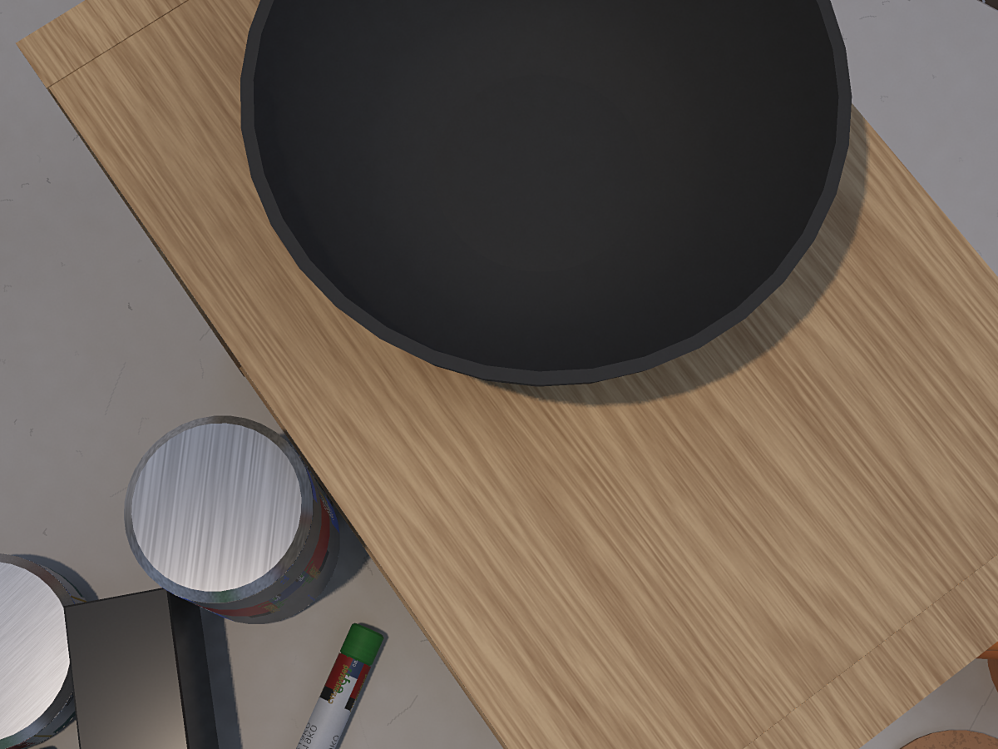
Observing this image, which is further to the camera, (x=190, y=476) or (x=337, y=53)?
(x=190, y=476)

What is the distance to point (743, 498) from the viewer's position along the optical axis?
1.185 feet

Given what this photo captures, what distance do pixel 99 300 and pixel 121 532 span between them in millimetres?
114

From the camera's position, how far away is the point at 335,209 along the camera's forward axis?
0.357m

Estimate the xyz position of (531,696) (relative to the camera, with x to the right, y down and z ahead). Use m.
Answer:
(0.008, 0.077, 0.349)

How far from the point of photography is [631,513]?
36.0 centimetres

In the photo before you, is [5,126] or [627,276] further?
[5,126]

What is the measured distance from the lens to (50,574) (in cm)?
63.7

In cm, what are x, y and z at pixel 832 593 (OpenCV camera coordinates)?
(8.1, 5.4, 35.6)

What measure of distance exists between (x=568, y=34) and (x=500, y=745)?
369 mm

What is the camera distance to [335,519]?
0.659 meters

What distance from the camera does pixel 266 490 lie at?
56.7 cm

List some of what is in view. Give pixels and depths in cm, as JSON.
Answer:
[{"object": "bowl", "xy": [545, 169], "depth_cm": 37.8}]

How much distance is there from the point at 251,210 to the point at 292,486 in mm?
207

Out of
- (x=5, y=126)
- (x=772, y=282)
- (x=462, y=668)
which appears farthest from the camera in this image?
(x=5, y=126)

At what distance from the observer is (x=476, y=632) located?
1.158ft

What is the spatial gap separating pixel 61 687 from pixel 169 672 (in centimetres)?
6.1

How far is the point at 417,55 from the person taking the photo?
1.243 ft
